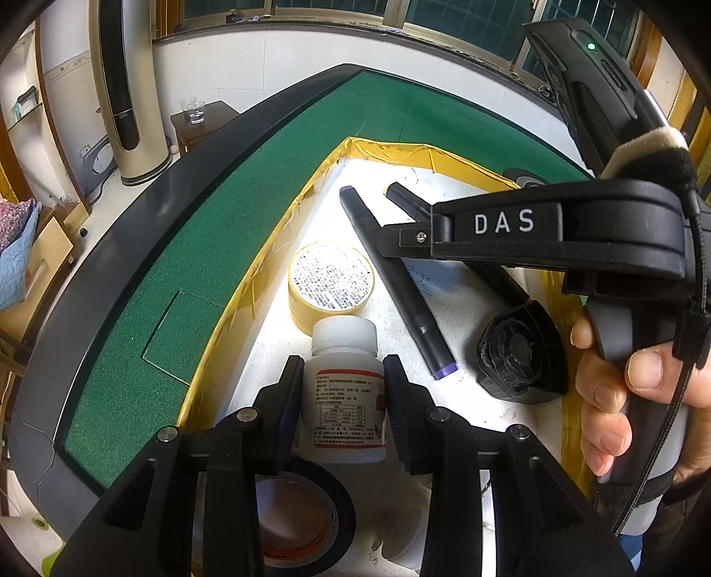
pixel 161,236 depth estimate (centimeters)	15.3
est. distance pixel 426,65 to pixel 376,458 (centimeters)	140.2
pixel 225,78/the black tape roll closer to camera	black tape roll
white pill bottle position in the image	342,391
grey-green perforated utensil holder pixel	No grey-green perforated utensil holder in view.
